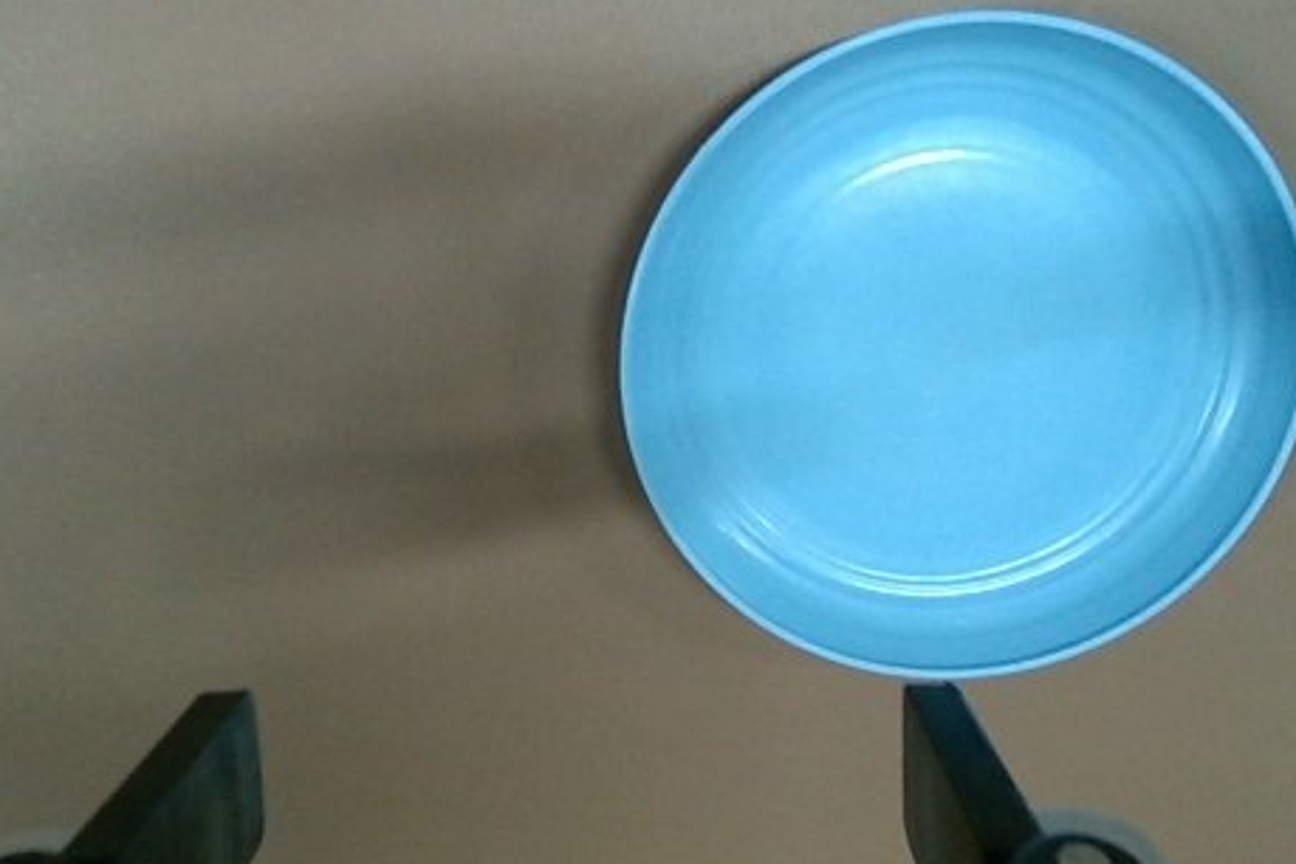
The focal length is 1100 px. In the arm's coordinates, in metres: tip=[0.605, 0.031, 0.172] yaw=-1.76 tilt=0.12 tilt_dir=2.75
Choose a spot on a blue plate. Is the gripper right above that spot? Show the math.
Blue plate: at (972, 314)
Where the gripper would land: (624, 391)
Gap right in the picture ≈ 0.103 m
Gap up in the picture ≈ 0.015 m
Picture right, in the arm's axes = (cos(yaw), sin(yaw)) = (cos(-1.76), sin(-1.76)) = (-0.188, -0.982)
Picture up, in the arm's axes = (-sin(yaw), cos(yaw)) = (0.982, -0.188)
Move = gap right × picture right + gap up × picture up = 0.103 × (-0.188, -0.982) + 0.015 × (0.982, -0.188) = (-0.005, -0.104) m
Goal = tip + move = (0.605, 0.031) + (-0.005, -0.104) = (0.600, -0.073) m
Distance to move = √((-0.005)² + (-0.104)²) = 0.104 m
Lined up (within 0.02 m)? 0.104 ≥ 0.02, so no
